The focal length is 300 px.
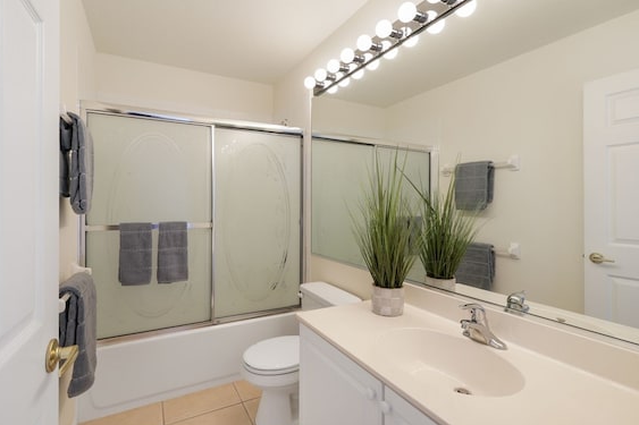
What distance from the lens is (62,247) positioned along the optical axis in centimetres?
126

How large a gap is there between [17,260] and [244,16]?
189 centimetres

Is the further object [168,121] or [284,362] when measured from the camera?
[168,121]

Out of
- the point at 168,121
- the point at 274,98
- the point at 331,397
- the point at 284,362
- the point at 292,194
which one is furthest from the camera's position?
the point at 274,98

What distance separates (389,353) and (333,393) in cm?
25

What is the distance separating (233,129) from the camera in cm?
215

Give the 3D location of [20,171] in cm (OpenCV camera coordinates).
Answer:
(-55, -8, 52)

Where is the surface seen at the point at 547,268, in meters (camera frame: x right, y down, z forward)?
(0.78, 0.19, 1.08)

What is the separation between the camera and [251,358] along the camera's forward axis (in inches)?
64.9

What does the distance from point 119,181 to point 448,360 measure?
199 cm

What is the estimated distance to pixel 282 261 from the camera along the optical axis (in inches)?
93.5

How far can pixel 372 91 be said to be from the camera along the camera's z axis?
1778mm

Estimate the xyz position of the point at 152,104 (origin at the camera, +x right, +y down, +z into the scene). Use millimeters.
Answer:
(-1403, -904, 2390)

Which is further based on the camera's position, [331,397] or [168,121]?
[168,121]

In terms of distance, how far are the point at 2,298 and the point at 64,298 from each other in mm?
770

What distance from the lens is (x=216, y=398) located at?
193 centimetres

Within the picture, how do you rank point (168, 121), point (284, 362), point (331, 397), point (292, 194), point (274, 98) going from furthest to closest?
point (274, 98), point (292, 194), point (168, 121), point (284, 362), point (331, 397)

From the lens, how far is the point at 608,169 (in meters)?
0.94

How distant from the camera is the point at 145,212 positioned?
1.87m

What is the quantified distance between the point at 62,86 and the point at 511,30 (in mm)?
1840

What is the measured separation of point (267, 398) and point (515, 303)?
1.36 meters

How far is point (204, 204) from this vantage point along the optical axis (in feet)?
6.80

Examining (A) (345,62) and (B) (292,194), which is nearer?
(A) (345,62)
